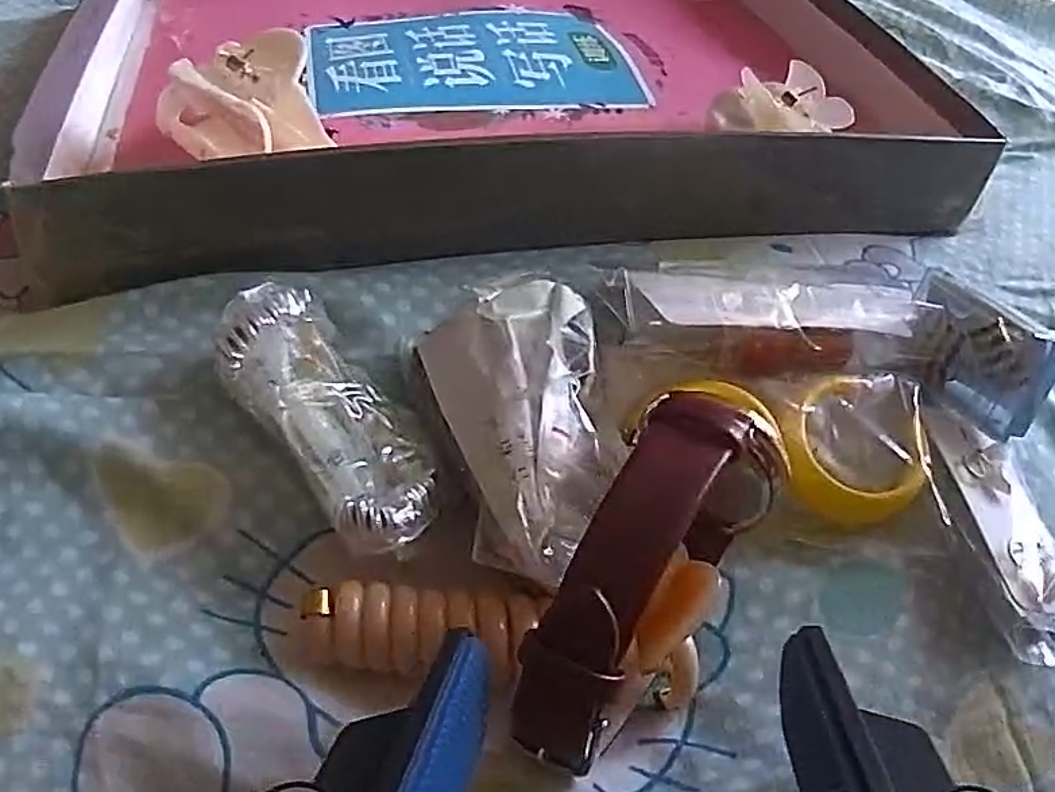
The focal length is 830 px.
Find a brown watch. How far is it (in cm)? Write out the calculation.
Pixel: (700, 472)
Edges: (551, 763), (738, 393)
Span in pixels = sqrt((738 - 551)**2 + (763 - 393)**2) = 415 px
True span ~ 7.5 cm
Distance from the camera = focal length * true span / span in pixels = 830 * 7.5 / 415 = 15.0 cm
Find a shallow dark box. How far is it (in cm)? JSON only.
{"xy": [911, 174], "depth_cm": 24.8}
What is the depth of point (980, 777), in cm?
16.0
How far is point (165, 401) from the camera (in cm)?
16.4
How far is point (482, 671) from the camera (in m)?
0.115
